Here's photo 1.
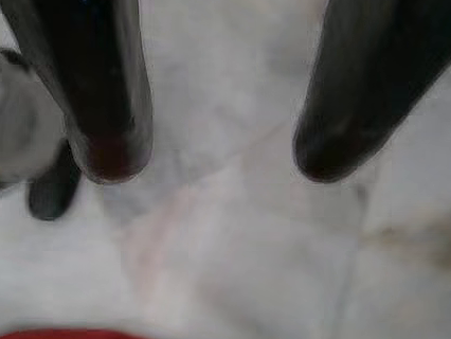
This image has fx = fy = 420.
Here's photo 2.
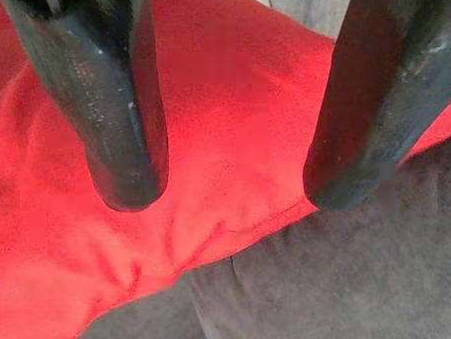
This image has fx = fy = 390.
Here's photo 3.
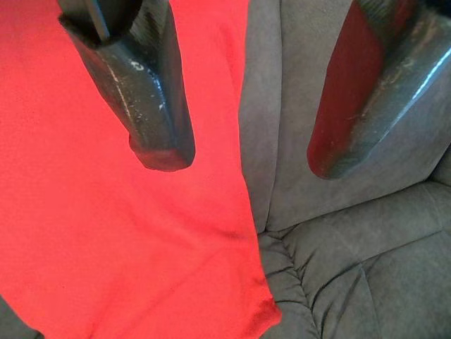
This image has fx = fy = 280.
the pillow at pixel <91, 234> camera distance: 270 millimeters
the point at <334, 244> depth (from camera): 620 millimeters
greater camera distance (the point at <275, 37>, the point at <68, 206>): The point at <275, 37>
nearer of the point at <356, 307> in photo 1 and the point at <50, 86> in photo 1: The point at <50, 86> in photo 1
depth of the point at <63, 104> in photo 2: 61 millimeters
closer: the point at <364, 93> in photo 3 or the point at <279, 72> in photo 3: The point at <364, 93> in photo 3
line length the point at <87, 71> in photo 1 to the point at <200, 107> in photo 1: 570 millimeters
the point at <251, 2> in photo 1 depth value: 646 millimeters
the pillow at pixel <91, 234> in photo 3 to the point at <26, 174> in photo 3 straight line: 83 millimeters
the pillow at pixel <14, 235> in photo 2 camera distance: 167 millimeters
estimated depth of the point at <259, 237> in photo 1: 617 millimeters
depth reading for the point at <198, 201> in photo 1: 610 millimeters
